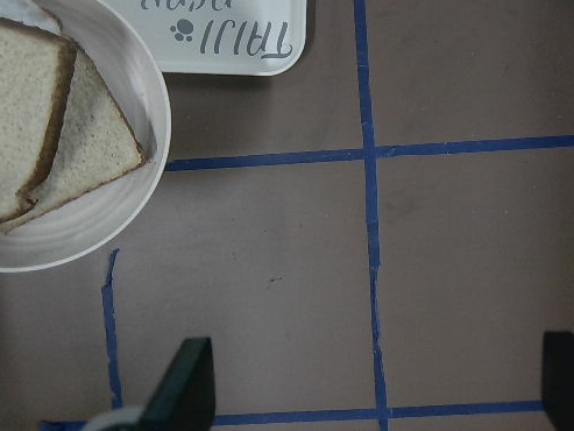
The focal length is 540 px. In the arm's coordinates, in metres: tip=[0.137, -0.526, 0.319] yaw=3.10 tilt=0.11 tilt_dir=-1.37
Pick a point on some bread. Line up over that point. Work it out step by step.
Bread: at (14, 64)
Spot straight below the gripper: (358, 214)
Offset right in the picture ≈ -0.208 m
Offset up in the picture ≈ 0.113 m
Picture right, in the arm's axes = (cos(yaw), sin(yaw)) = (cos(3.10), sin(3.10)) = (-0.999, 0.042)
Picture up, in the arm's axes = (-sin(yaw), cos(yaw)) = (-0.042, -0.999)
Move = offset right · picture right + offset up · picture up = -0.208 · (-0.999, 0.042) + 0.113 · (-0.042, -0.999) = (0.203, -0.122) m
New position = tip + move = (0.137, -0.526) + (0.203, -0.122) = (0.340, -0.648) m
Distance to move = √(0.203² + (-0.122)²) = 0.237 m
Lined up before the move (within 0.02 m)? 0.237 ≥ 0.02, so no
